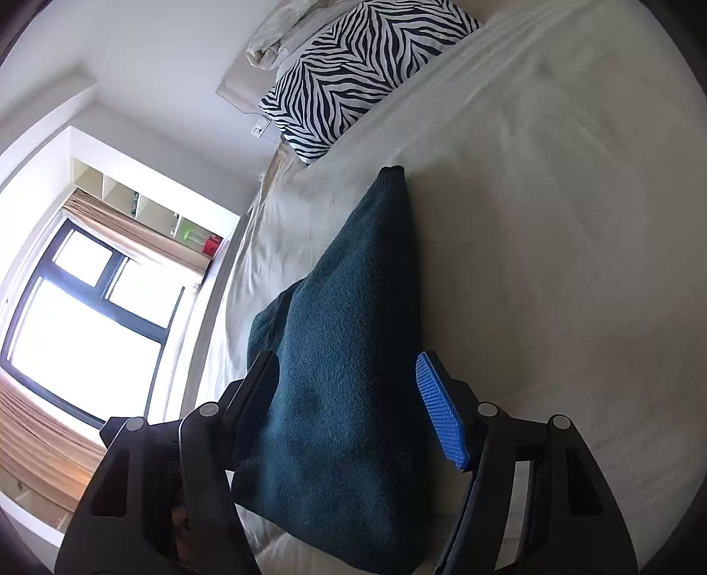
1. Work out how far the point at 193,434 is from the camera's viewpoint.
(a) 2.4 inches
(b) 1.6 inches
(c) 3.4 inches
a
2. distance from camera to the point at 245,135?
(a) 72.1 inches
(b) 119.7 inches
(c) 43.4 inches
a
3. how far away is the point at 496,365 from the camera in this shot
(a) 7.4 inches
(b) 10.7 inches
(c) 5.1 inches
c
4. Compute the depth of the point at 563,335 in camera coordinates.
(a) 4.1 inches
(b) 6.6 inches
(c) 2.6 inches
(d) 1.6 inches
a
5. What is the distance between the camera and the point at 177,180?
(a) 69.5 inches
(b) 126.6 inches
(c) 230.4 inches
a
6. Give me the depth of the point at 138,151.
(a) 95.6 inches
(b) 147.4 inches
(c) 62.0 inches
(d) 40.2 inches
c
